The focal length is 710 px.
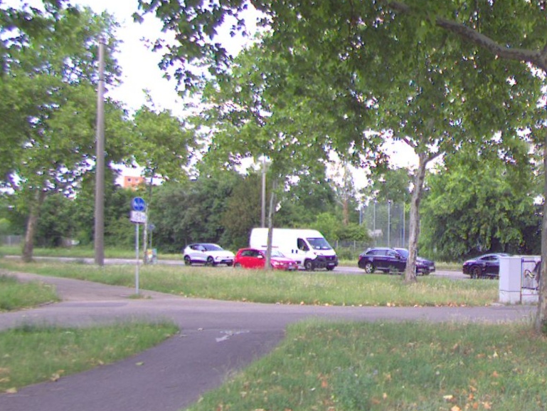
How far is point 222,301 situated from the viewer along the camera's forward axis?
1979 cm

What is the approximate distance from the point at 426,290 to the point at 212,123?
15.3 m

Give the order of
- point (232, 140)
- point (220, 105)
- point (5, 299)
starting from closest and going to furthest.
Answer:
point (5, 299), point (232, 140), point (220, 105)

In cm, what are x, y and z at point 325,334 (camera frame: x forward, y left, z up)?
(1098, -82, -193)

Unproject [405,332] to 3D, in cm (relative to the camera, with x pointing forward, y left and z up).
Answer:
(1111, -211, -196)

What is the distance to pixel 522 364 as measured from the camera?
25.7 ft

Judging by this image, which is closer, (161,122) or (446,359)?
(446,359)

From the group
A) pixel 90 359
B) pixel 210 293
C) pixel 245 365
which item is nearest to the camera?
pixel 245 365

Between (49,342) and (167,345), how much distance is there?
152 cm

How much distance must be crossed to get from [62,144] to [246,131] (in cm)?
1406

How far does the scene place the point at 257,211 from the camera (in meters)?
78.3

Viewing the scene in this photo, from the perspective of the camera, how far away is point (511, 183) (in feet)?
75.9

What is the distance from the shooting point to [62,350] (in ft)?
31.7

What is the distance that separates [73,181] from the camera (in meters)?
43.0

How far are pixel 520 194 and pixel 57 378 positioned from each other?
18.9 m

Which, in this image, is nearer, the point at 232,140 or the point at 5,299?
the point at 5,299

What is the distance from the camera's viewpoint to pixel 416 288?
894 inches

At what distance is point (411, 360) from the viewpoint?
7.83m

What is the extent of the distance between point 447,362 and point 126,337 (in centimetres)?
483

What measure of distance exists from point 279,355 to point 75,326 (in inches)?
220

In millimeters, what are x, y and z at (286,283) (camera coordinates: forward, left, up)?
(24272, -470, -2539)

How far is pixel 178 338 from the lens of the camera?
11.3 meters

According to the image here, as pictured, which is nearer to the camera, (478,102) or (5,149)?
(478,102)
